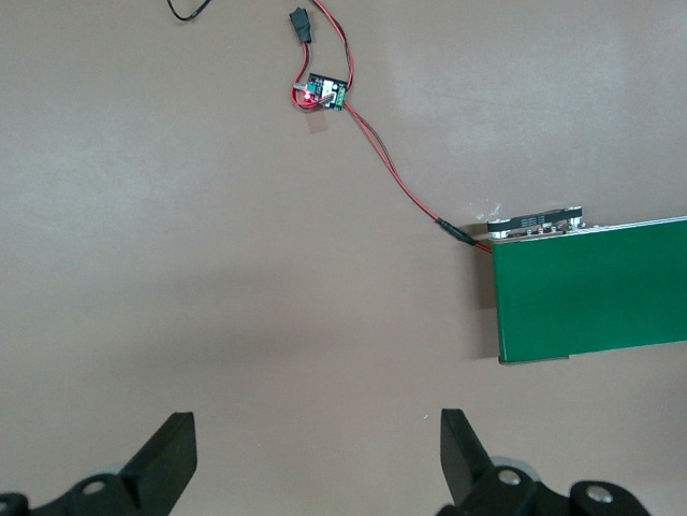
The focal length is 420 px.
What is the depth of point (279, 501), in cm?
63.5
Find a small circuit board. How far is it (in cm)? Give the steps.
Pixel: (320, 86)
Edge pixels: (305, 86), (344, 97)
Size in pixels = sqrt((344 - 305)^2 + (97 - 86)^2) = 41 px
Actual size ≈ 5.0 cm
Distance = focal length * actual size / size in pixels = 420 * 5.0 / 41 = 51.2 cm
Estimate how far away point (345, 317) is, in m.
0.58
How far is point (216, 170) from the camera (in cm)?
54.6
